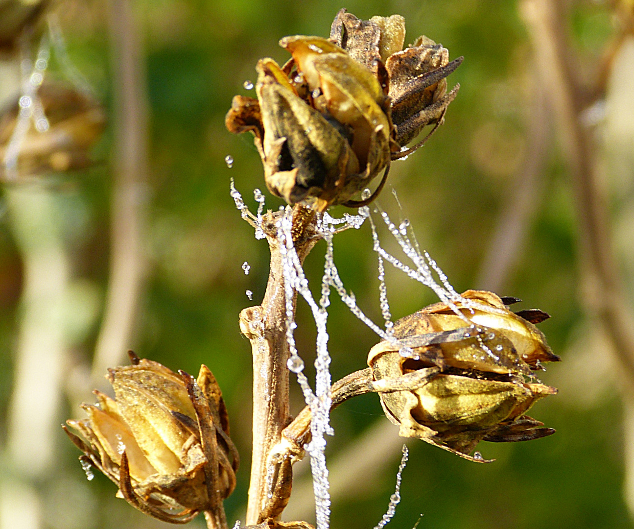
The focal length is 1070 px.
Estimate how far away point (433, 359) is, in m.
0.106
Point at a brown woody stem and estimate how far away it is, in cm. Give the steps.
Location: (272, 355)
Edges: (252, 522), (295, 205)
Size in pixels = sqrt((295 - 252)^2 + (522 - 205)^2) = 320 px
Real size: about 3.4 cm
Depth = focal length * real size / size in pixels = 1070 * 3.4 / 320 = 11.4 cm
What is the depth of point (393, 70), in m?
0.105
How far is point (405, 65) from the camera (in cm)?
10.6
